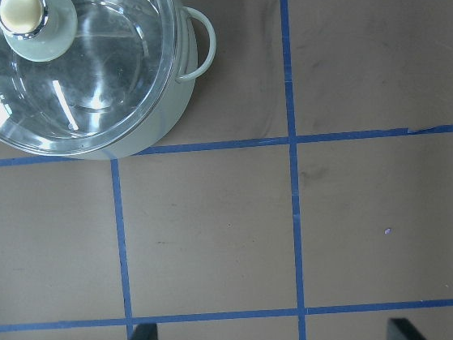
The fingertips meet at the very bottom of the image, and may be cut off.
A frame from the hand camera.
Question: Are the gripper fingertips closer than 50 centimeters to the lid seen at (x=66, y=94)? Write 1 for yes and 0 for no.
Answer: 1

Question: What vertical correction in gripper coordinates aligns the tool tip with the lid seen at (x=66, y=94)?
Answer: up by 14.3 centimeters

